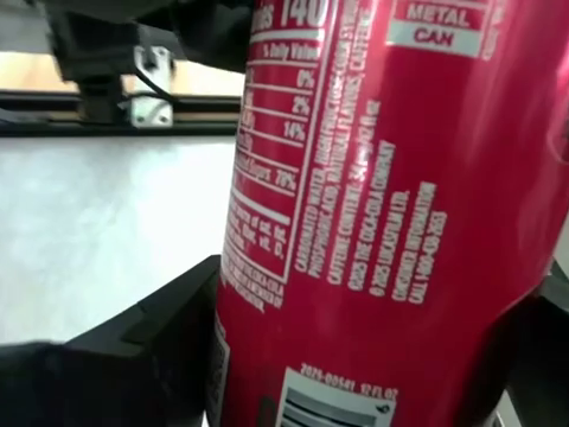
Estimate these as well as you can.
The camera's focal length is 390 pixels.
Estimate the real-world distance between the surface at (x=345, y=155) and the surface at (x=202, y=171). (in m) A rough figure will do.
The straight-line distance between the surface at (x=345, y=155) and the surface at (x=202, y=171) is 0.49 m.
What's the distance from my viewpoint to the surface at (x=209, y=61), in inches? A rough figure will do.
Along the camera's viewing axis, the surface at (x=209, y=61) is 5 in out.
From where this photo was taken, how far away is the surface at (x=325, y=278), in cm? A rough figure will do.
Measured from the camera, the surface at (x=325, y=278) is 6 cm away.
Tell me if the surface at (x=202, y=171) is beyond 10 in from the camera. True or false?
True
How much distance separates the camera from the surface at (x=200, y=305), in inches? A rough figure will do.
The surface at (x=200, y=305) is at a depth of 3 in.
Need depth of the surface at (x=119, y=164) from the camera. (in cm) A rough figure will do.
The estimated depth of the surface at (x=119, y=164) from the camera is 51 cm.
